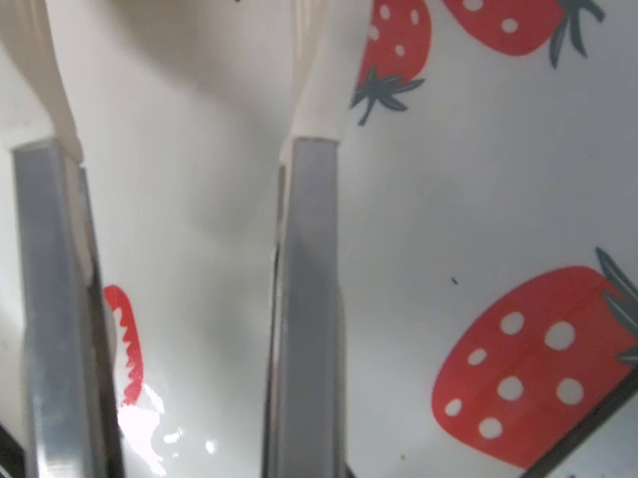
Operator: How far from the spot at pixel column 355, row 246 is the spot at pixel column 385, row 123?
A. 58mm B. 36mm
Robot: B.
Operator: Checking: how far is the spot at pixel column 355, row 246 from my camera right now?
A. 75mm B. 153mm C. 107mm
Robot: B.
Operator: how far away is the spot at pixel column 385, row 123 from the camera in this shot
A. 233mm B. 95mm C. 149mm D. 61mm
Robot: C.
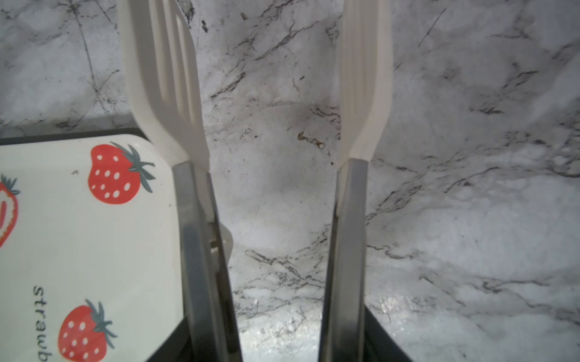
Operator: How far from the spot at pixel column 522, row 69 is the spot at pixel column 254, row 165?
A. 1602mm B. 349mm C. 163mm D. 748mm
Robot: C.
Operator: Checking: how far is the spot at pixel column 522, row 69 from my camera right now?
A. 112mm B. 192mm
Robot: A.
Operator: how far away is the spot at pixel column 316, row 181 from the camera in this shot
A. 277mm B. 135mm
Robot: B.
